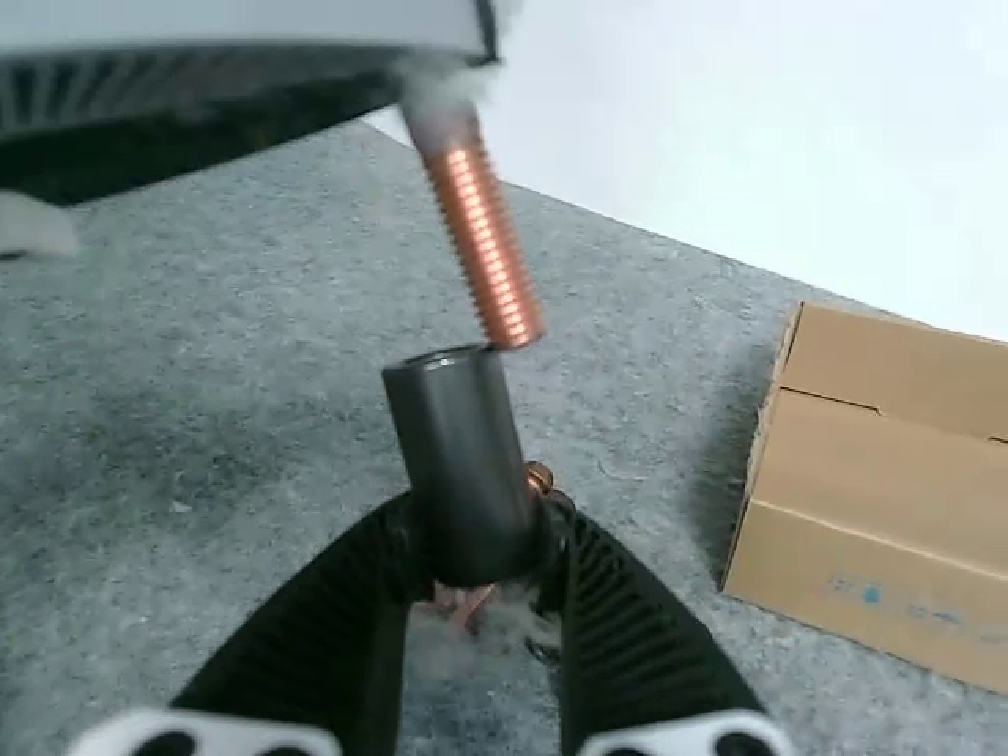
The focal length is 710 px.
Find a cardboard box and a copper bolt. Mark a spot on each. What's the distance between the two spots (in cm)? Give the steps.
Cardboard box: pixel (873, 578), depth: about 22.8 cm
Copper bolt: pixel (460, 172), depth: about 9.9 cm
Gap across the image: about 15.2 cm
Depth gap = 22.8 - 9.9 = 12.9 cm
Distance = sqrt(gap across the image^2 + depth gap^2) = sqrt(15.2^2 + 12.9^2) = 19.9 cm
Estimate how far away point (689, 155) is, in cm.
48.7
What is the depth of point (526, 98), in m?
0.556
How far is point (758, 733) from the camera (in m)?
0.074
